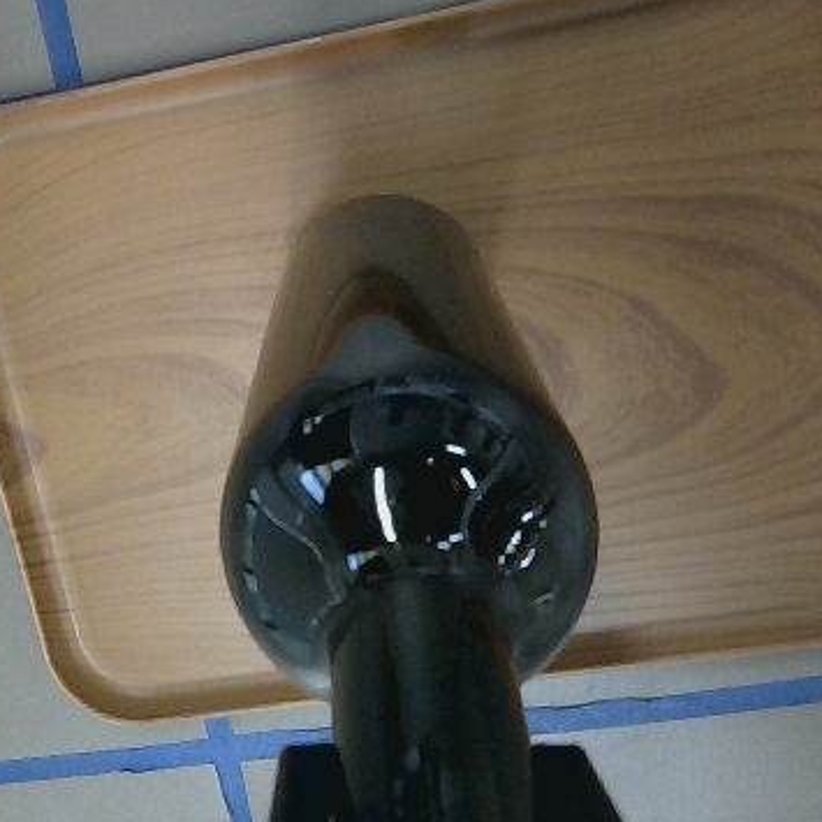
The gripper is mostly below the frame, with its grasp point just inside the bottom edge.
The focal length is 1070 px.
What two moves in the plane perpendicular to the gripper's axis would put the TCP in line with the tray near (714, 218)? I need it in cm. Shift 10.3 centimeters right and 10.4 centimeters up.
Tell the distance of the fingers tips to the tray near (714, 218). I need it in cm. Around 23.9 centimeters, I'd say.
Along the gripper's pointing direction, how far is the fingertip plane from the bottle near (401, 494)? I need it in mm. 24 millimeters along the approach axis.
